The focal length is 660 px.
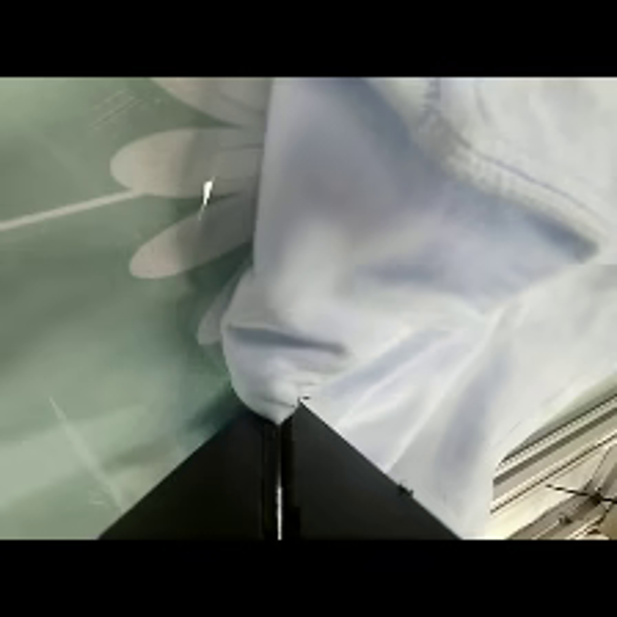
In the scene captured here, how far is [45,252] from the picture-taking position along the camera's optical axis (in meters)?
0.123

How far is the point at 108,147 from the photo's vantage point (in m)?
0.117

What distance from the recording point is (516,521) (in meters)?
0.398

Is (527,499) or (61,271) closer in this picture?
(61,271)

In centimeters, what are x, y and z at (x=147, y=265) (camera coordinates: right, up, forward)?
(-2.9, 1.1, 13.6)

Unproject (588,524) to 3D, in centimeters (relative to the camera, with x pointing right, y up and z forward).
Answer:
(22.2, -15.2, 48.9)

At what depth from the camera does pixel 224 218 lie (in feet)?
0.456

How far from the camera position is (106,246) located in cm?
12.9

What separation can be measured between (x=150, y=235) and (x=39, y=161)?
0.088ft

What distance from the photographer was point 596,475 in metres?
0.428

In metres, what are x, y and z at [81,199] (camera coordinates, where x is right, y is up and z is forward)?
(-0.038, 0.022, 0.121)

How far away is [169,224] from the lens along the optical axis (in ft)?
0.437

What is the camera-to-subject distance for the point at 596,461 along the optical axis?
1.322 ft

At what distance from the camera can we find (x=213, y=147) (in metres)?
0.128

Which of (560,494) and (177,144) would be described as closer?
(177,144)

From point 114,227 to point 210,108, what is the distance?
29mm

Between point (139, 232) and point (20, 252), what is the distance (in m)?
0.022

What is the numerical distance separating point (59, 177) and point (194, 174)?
2.6cm

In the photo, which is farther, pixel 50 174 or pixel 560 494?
pixel 560 494

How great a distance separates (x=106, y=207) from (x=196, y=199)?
18mm
